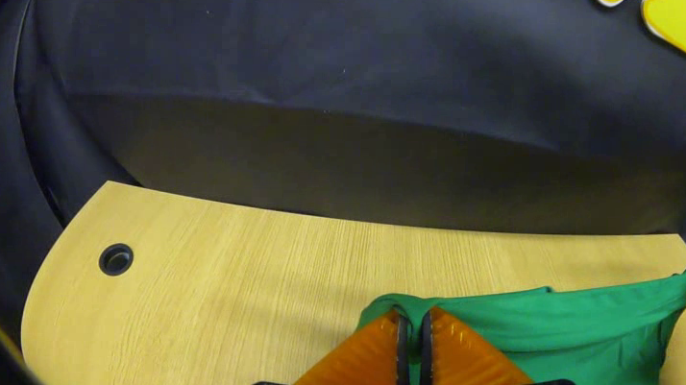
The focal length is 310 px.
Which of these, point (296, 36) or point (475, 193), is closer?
point (296, 36)

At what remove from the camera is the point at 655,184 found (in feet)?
0.830

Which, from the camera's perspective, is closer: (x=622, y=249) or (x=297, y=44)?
(x=297, y=44)

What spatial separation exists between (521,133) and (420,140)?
0.106 meters

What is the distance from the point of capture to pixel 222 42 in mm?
255

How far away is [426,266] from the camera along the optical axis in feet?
1.166

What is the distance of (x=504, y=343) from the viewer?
0.157m

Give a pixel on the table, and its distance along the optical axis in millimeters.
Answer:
(210, 314), 319 millimeters

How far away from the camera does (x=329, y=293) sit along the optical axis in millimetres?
346

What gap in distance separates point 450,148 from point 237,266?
298 mm

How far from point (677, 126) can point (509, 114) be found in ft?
0.796

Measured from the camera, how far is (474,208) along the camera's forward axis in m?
0.350

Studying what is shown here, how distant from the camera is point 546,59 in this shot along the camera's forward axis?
0.698 feet

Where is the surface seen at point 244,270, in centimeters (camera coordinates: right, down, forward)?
(-12.7, 10.8, 36.2)

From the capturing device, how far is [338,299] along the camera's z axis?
1.119 ft

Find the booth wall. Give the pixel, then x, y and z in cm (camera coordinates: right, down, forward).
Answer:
(383, 55), at (3.0, -13.7, 24.4)

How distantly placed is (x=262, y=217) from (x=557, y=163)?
37.9 centimetres

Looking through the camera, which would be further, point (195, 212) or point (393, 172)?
point (195, 212)

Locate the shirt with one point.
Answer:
(585, 342)

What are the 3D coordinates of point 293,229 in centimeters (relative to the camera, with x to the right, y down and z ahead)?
(-6.6, 5.5, 39.6)
